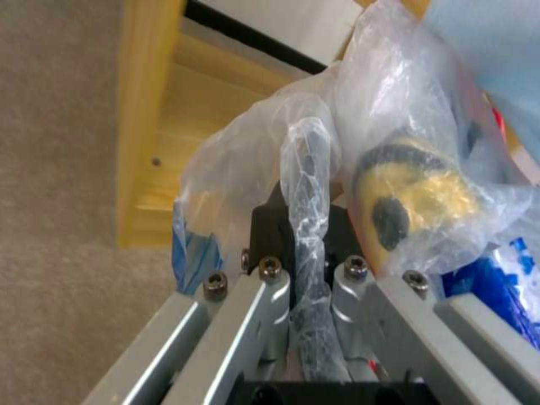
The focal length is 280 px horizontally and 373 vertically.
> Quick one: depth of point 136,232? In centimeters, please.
Looking through the camera, point 136,232 is about 44.2 cm away.
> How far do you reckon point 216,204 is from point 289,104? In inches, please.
Between point 216,204 and point 289,104, the distance is 2.5 in.
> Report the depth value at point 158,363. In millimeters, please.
Seen from the camera, point 158,363 lies at a depth of 68 mm.
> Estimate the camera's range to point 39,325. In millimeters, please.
Seen from the camera, point 39,325 lies at a depth of 357 mm.
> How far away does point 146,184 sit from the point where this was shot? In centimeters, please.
The z-distance from the camera to point 146,184 is 43.1 cm.
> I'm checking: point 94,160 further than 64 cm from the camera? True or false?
False.
